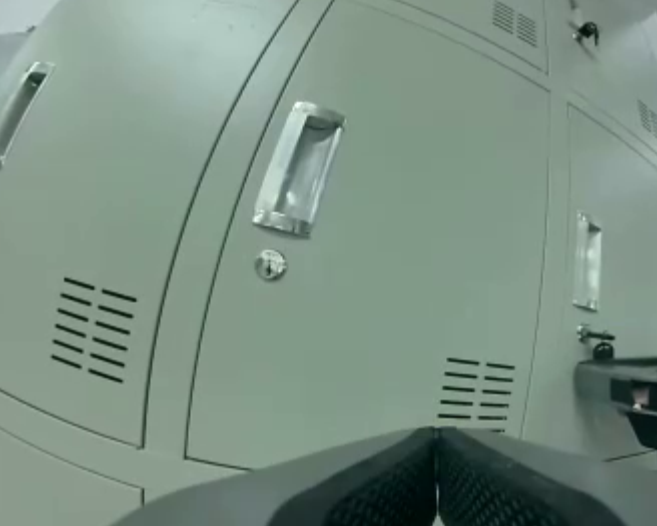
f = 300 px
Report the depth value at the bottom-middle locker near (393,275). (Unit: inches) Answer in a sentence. From the viewpoint of this photo, the bottom-middle locker near (393,275) is 8.7 inches away.
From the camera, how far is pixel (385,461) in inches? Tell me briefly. Judging by eye, pixel (385,461) is 3.1 inches from the camera.
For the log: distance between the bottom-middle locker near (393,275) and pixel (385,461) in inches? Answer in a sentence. The bottom-middle locker near (393,275) and pixel (385,461) sit about 6.1 inches from each other.
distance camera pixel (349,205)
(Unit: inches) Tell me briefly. Pixel (349,205) lies at roughly 9.0 inches from the camera.
